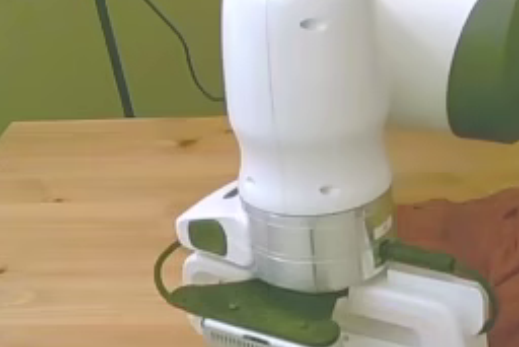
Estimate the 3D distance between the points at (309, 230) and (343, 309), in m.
0.068
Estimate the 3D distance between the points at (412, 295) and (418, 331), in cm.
2.2
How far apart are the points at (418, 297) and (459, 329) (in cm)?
2.7
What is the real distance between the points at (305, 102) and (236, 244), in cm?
10.8
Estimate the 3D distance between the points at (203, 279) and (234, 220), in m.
0.077
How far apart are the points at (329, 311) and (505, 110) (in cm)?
15.4
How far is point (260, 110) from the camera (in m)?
0.400
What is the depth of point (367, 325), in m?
0.460
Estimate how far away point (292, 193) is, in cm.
41.6
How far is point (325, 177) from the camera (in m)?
0.413
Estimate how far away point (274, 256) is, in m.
0.435
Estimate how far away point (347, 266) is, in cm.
43.5
